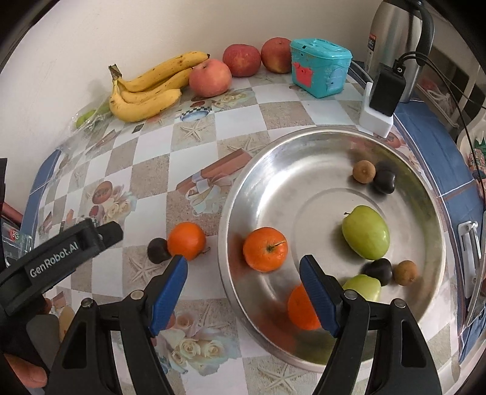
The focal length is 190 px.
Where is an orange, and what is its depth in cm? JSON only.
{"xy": [186, 240], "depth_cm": 15.0}
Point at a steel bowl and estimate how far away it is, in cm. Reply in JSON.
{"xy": [297, 188], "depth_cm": 18.5}
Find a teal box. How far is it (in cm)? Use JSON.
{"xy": [321, 63], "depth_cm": 18.1}
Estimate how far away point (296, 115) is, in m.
0.228
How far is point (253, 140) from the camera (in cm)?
21.8
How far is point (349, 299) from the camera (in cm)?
6.7
